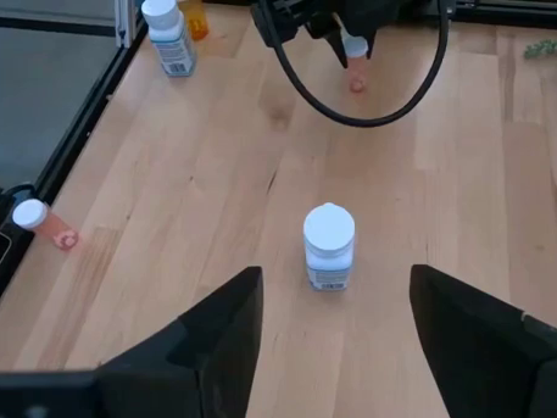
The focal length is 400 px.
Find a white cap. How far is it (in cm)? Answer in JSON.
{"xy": [31, 212], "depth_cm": 34.9}
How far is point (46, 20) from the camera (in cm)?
185.0
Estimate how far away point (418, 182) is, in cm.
41.3
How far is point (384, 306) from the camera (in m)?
0.353
